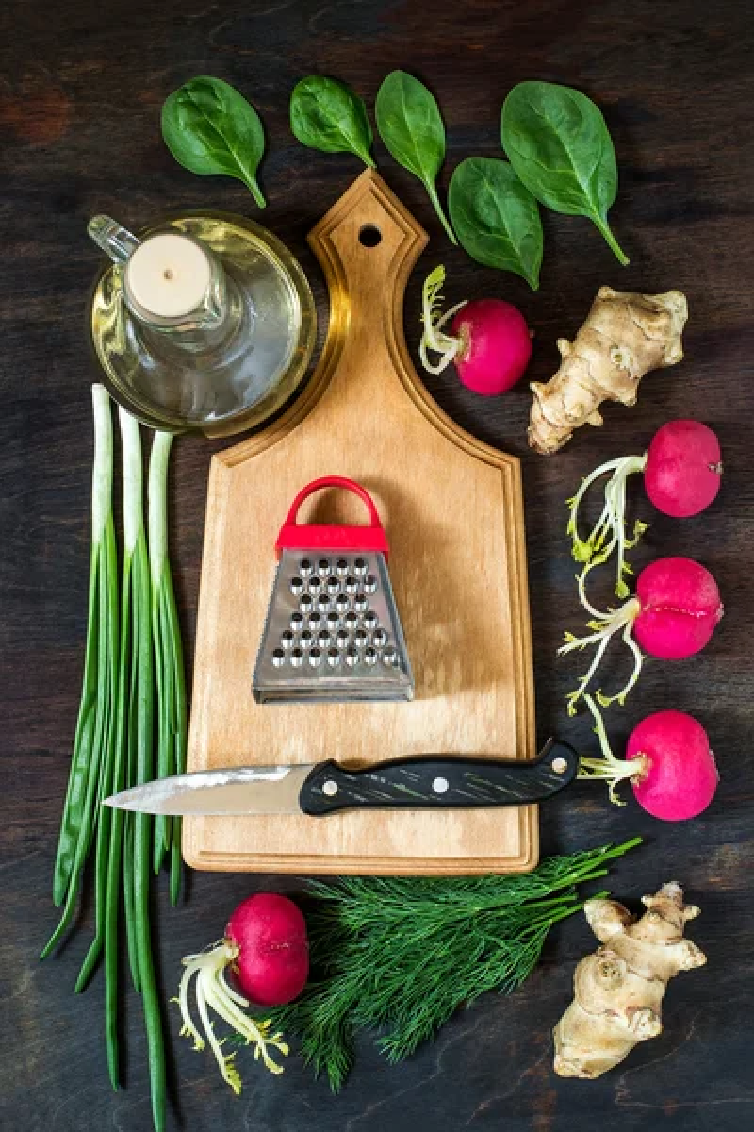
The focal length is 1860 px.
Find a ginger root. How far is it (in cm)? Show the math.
Pixel: (624, 982)
Edges: (572, 1076), (677, 883)
Apparent size = √((677 - 572)² + (1076 - 883)²) = 220 px
Physical size ≈ 9.3 cm
Distance = focal length × physical size / apparent size = 1860 × 9.3 / 220 = 78.6 cm
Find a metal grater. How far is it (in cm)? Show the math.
Pixel: (332, 614)
Edges: (330, 700), (334, 476)
Apparent size = √((334 - 330)² + (700 - 476)²) = 224 px
Physical size ≈ 9.5 cm
Distance = focal length × physical size / apparent size = 1860 × 9.5 / 224 = 78.9 cm
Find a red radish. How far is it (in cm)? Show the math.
Pixel: (257, 974)
Edges: (223, 1078), (279, 897)
Apparent size = √((279 - 223)² + (1078 - 897)²) = 189 px
Physical size ≈ 8.0 cm
Distance = focal length × physical size / apparent size = 1860 × 8.0 / 189 = 78.7 cm
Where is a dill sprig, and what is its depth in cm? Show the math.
Pixel: (423, 951)
Edges: (276, 1027), (638, 842)
Apparent size = √((638 - 276)² + (1027 - 842)²) = 407 px
Physical size ≈ 17.6 cm
Distance = focal length × physical size / apparent size = 1860 × 17.6 / 407 = 80.4 cm
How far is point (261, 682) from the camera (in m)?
0.782
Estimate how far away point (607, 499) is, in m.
0.813
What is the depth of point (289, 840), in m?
0.801
